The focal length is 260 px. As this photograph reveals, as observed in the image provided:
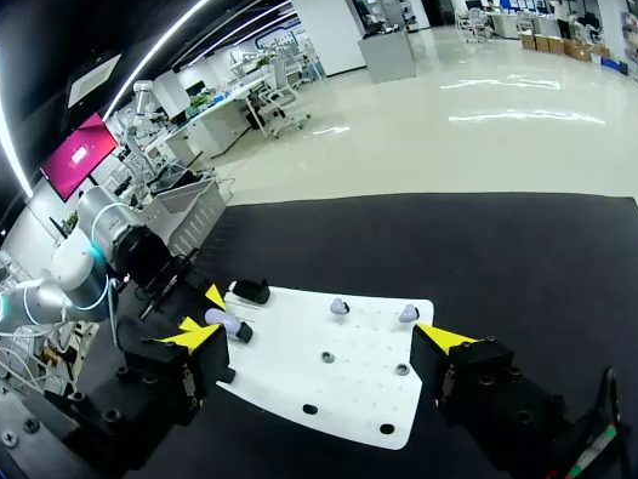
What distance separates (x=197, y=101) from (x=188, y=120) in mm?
440

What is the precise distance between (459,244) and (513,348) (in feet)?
0.48

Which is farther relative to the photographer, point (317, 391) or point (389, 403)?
point (317, 391)

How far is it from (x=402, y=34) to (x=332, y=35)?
182.0cm

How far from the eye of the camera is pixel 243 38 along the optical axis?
4679 mm

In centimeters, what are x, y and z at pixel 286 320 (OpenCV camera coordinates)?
(-4.0, 10.1, 30.7)

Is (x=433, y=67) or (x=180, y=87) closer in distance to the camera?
(x=433, y=67)

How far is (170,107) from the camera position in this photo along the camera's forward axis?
481.2 centimetres

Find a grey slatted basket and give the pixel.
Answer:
(183,211)

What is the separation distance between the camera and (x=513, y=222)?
26.7cm

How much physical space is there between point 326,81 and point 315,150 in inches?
119.96

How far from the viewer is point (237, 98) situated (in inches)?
117.77

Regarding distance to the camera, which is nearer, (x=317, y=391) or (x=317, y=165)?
(x=317, y=391)

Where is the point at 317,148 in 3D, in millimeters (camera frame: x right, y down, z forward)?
(-22, -914, 2471)

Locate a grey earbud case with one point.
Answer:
(223, 318)

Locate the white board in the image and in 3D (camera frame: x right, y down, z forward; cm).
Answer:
[342, 386], at (2.3, 14.7, 22.7)

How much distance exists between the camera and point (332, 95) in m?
3.59

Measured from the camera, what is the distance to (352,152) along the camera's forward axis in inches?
84.07

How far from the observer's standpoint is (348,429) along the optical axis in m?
0.19

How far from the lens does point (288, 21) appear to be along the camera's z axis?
14.367ft
